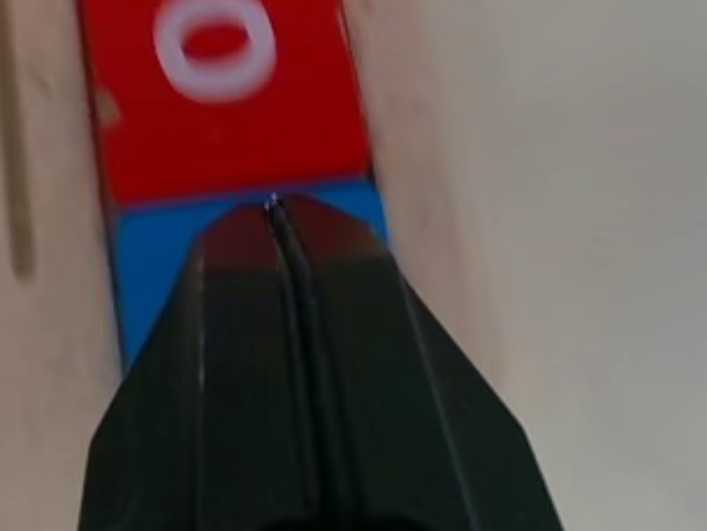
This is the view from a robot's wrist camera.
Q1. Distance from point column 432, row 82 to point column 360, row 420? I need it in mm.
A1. I'd say 75 millimeters.

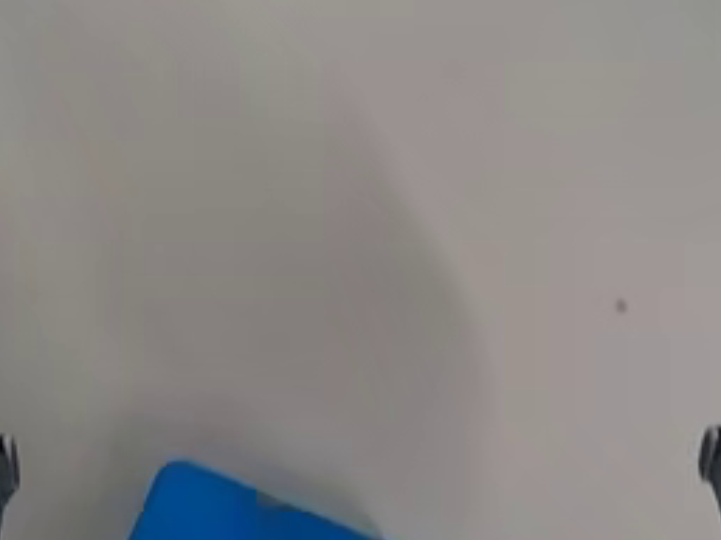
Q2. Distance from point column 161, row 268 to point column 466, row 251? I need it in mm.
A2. I'd say 45 millimeters.

